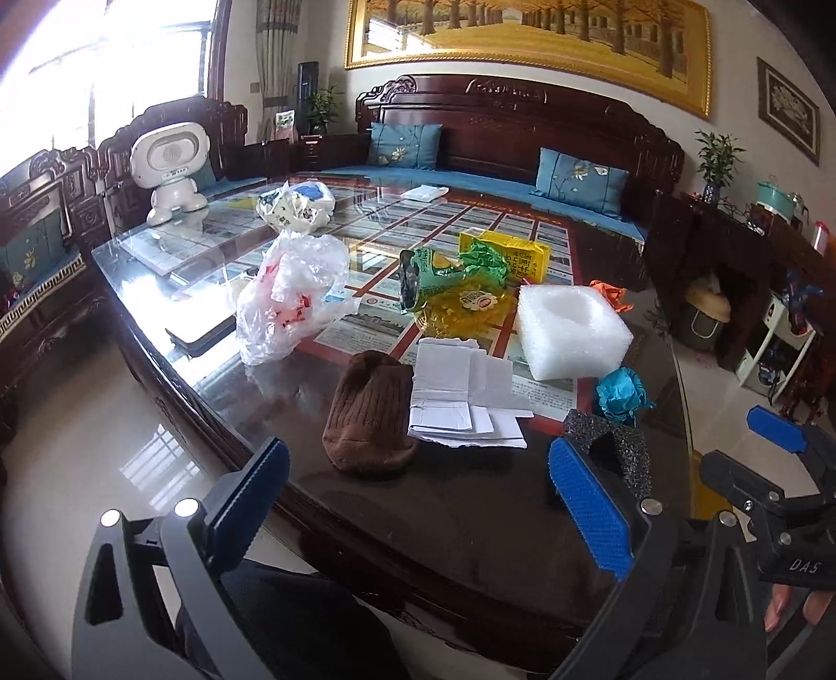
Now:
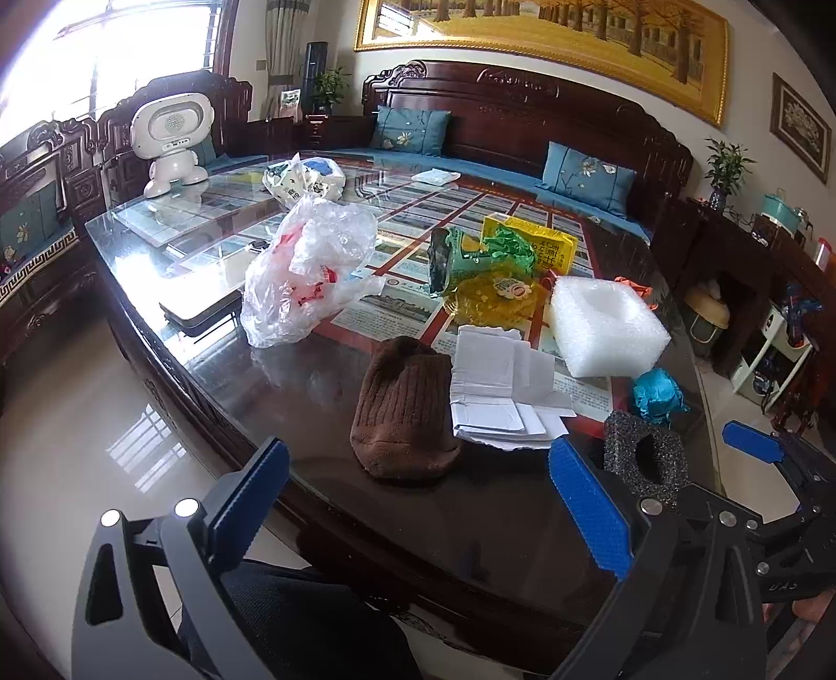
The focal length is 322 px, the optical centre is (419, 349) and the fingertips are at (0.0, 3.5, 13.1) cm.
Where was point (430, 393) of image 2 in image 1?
[392, 399]
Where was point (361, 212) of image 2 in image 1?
[333, 242]
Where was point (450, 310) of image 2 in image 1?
[420, 324]
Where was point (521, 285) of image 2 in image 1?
[487, 297]
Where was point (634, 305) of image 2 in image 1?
[597, 308]
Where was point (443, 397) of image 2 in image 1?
[404, 402]
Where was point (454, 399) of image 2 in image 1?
[413, 403]
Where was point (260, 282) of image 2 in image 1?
[249, 308]
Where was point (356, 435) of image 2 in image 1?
[327, 436]
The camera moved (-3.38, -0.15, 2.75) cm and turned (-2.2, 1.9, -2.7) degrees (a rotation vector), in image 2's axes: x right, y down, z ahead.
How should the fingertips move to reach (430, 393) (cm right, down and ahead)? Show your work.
Match in image 1: (392, 399)
Lens distortion: small
With the camera's turn undone = (392, 399) rotated by (2.2, -1.9, 2.7) degrees = (379, 385)
Disparity in x = 379 - 430 = -51 px
Pixels from centre = 379 - 419 = -40 px
Depth = (focal length · move right - pixels from centre · move ahead) / disparity = (322 · (-3.38) - (-40) · 2.75) / (-51) = (-1088.36 - (-110)) / (-51) = -978.36 / (-51) = 19.2 cm
Right of the camera = (x - centre x) · depth / focal length = (430 - 419) · 19.2 / 322 = 0.7 cm
Down from the camera = (y - centre y) · depth / focal length = (393 - 349) · 19.2 / 322 = 2.6 cm
From the fingertips = (right, down, depth) - fingertips = (0.7, 2.6, 19.2) - (0.0, 3.5, 13.1) = (0.7, -0.9, 6.1) cm
Between the fingers? no
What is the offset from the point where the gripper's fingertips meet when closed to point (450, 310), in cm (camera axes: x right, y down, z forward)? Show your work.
Match in image 1: (420, 324)
Lens distortion: small
With the camera's turn undone = (420, 324) rotated by (2.2, -1.9, 2.7) degrees = (411, 311)
Disparity in x = 411 - 450 = -39 px
Pixels from centre = 411 - 419 = -8 px
Depth = (focal length · move right - pixels from centre · move ahead) / disparity = (322 · (-3.38) - (-8) · 2.75) / (-39) = (-1088.36 - (-22)) / (-39) = -1066.36 / (-39) = 27.3 cm
Right of the camera = (x - centre x) · depth / focal length = (450 - 419) · 27.3 / 322 = 2.6 cm
Down from the camera = (y - centre y) · depth / focal length = (310 - 349) · 27.3 / 322 = -3.3 cm
From the fingertips = (right, down, depth) - fingertips = (2.6, -3.3, 27.3) - (0.0, 3.5, 13.1) = (2.6, -6.8, 14.2) cm
Between the fingers? no
